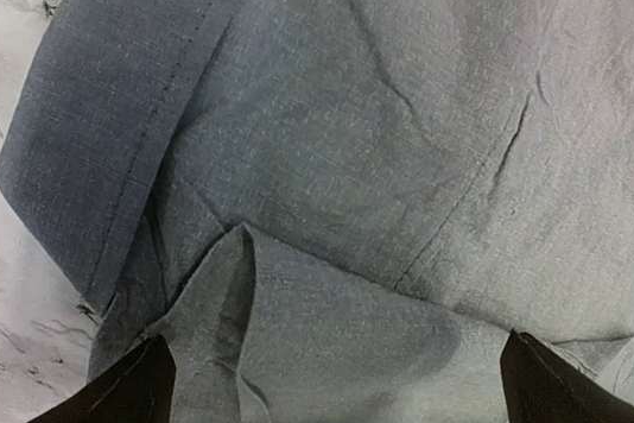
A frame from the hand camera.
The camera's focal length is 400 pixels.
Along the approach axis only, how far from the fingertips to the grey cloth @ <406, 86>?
4.0 centimeters ahead.
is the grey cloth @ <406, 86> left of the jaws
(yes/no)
No
